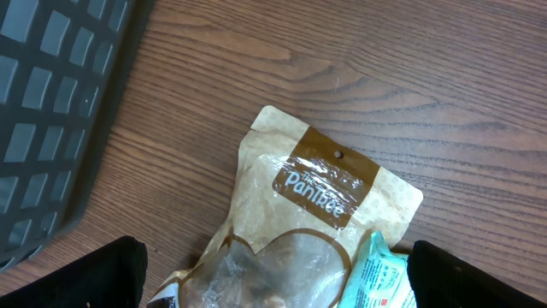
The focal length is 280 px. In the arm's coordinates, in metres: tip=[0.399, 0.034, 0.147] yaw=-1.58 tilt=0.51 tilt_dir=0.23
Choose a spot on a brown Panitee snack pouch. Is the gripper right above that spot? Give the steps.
Brown Panitee snack pouch: pixel (316, 197)
Where the gripper would land: (293, 203)
Offset right in the image ≈ 0.018 m
Offset up in the image ≈ 0.005 m
Image right, in the arm's axes = (cos(yaw), sin(yaw)) = (cos(-1.58), sin(-1.58)) = (-0.009, -1.000)
Image up, in the arm's axes = (-sin(yaw), cos(yaw)) = (1.000, -0.009)
Move = offset right × image right + offset up × image up = 0.018 × (-0.009, -1.000) + 0.005 × (1.000, -0.009) = (0.005, -0.018) m
New position = tip + move = (0.399, 0.034) + (0.005, -0.018) = (0.404, 0.016) m
Distance to move = √(0.005² + (-0.018)²) = 0.019 m
Lined up (within 0.02 m)? 0.019 < 0.02, so yes
